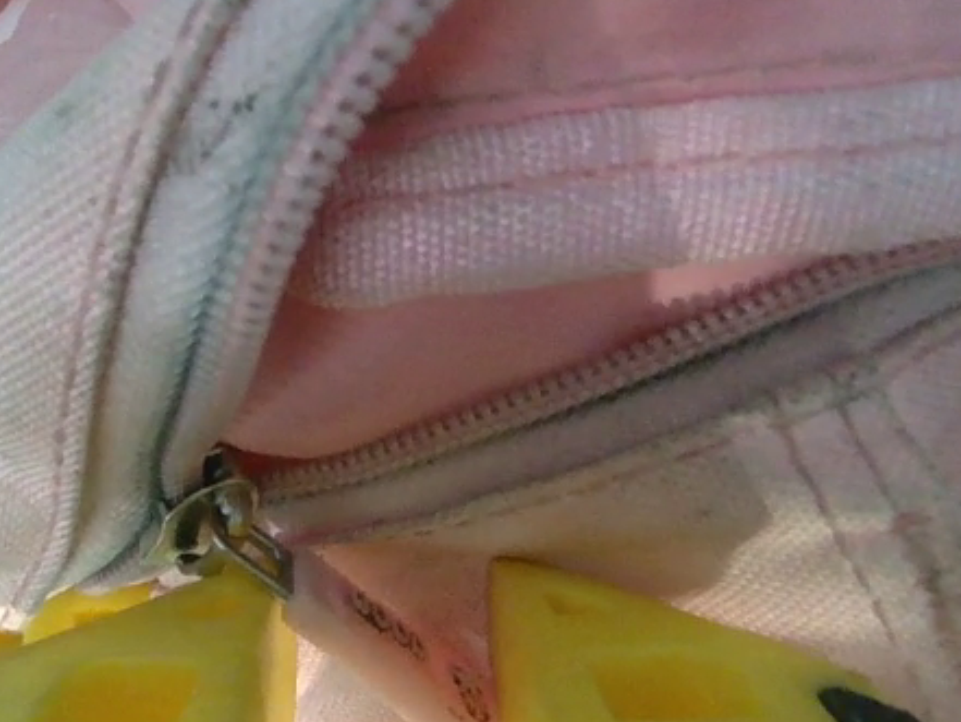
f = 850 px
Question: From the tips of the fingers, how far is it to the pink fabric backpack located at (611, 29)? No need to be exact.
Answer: From the end effector fingertips to the pink fabric backpack located at (611, 29) it is 6 centimeters.

